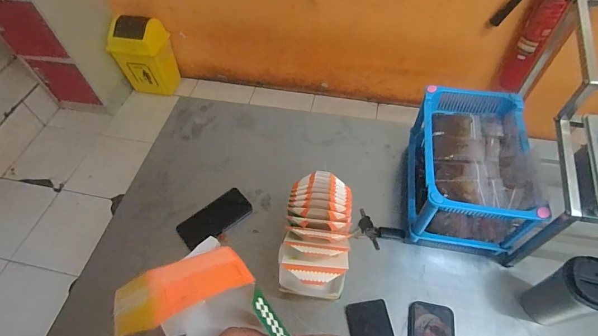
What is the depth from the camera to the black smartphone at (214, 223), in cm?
81.5
